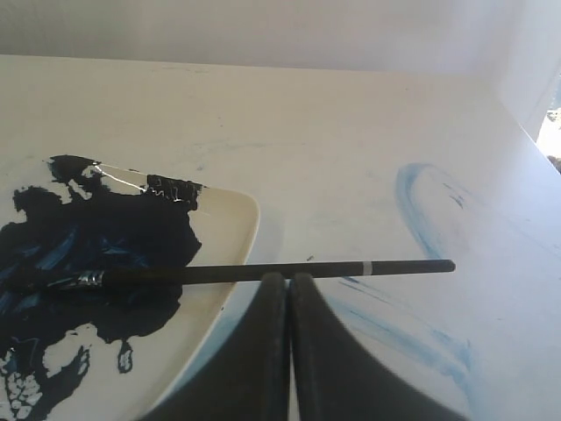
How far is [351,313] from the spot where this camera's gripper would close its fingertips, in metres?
0.20

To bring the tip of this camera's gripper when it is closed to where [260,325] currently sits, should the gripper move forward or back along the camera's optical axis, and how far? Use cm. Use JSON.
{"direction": "back", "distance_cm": 3.0}

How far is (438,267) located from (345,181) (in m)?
0.13

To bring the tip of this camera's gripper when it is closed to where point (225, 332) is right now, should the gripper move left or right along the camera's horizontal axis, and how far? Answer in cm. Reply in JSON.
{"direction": "left", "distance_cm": 3.8}

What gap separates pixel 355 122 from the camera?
1.809 ft

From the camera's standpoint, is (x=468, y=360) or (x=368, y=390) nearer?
(x=368, y=390)

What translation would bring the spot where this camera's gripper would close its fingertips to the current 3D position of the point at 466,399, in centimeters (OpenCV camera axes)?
(10.8, 8.8, 13.7)

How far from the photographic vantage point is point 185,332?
28.6cm

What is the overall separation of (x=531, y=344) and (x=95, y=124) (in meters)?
0.50

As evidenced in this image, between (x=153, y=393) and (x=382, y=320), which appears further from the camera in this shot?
(x=382, y=320)

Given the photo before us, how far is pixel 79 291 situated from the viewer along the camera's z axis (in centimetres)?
31.2

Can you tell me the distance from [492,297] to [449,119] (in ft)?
0.99

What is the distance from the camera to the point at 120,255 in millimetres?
340

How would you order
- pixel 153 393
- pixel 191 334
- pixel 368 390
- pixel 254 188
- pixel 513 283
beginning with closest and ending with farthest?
pixel 368 390, pixel 153 393, pixel 191 334, pixel 513 283, pixel 254 188

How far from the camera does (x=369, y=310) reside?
30.8 centimetres

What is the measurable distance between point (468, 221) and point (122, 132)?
389mm

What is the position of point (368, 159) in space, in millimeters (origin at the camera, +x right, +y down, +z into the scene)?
(98, -37, 478)

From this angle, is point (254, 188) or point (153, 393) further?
point (254, 188)

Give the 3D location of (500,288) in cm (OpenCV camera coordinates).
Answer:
(16.5, 7.2, 32.8)

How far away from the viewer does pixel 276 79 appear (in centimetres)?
66.6

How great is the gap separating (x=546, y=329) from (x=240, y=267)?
21.7cm

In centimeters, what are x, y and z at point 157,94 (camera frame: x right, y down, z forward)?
(-17.2, -13.8, 61.0)

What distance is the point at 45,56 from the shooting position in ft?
2.39

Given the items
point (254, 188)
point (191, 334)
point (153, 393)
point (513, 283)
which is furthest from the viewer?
point (254, 188)

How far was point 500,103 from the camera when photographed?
607 mm

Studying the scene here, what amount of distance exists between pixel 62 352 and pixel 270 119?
361mm

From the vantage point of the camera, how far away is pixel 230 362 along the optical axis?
7.7cm
